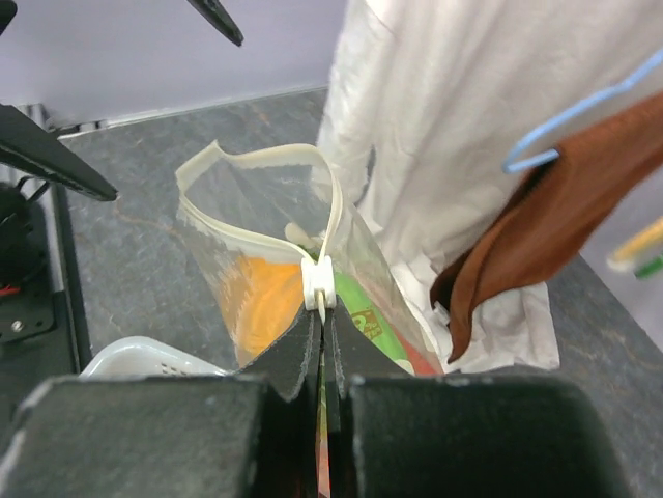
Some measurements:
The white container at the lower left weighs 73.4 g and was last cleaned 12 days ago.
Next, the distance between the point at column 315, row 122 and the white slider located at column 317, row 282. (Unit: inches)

25.6 inches

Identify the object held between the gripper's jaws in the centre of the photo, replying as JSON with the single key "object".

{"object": "clear zip bag"}

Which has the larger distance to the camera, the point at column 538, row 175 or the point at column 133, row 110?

the point at column 133, row 110

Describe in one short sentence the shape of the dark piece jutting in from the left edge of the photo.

It is long and tapers to a narrow tip.

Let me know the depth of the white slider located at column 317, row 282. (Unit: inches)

4.8 inches

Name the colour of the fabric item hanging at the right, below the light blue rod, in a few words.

Reddish brown

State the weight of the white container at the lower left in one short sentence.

The white container weighs 73.4 g.

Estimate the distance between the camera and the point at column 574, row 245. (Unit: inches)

20.3 inches

